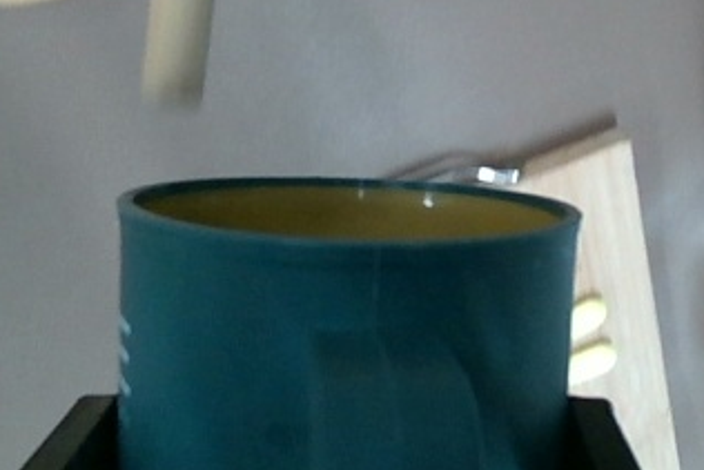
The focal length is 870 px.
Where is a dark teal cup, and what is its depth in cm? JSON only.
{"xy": [341, 406], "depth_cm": 10.1}
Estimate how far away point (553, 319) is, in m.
0.13
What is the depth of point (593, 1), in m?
0.44
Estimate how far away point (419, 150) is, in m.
0.46
